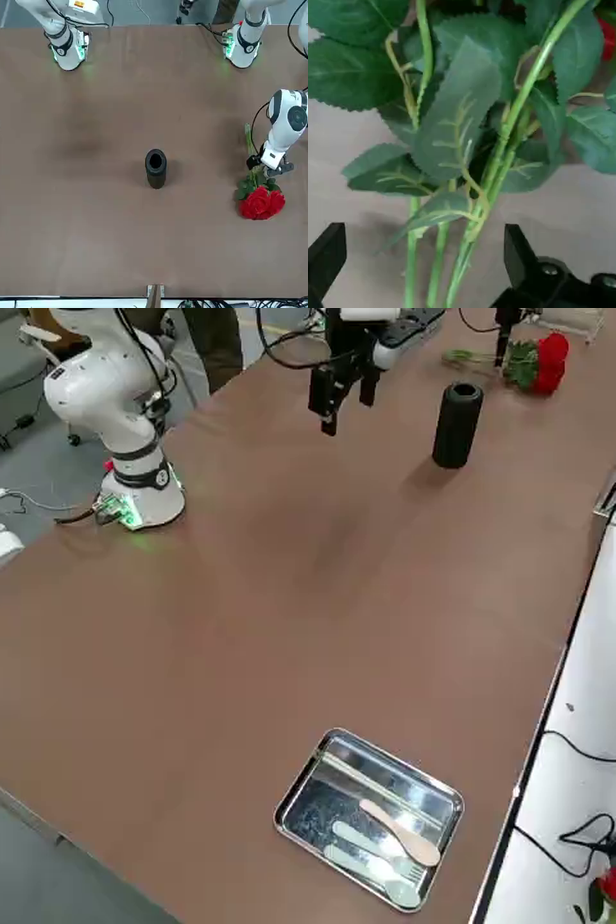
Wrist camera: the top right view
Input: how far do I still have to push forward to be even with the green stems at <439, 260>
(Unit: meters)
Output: 0.013 meters
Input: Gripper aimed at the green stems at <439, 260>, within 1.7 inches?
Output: yes
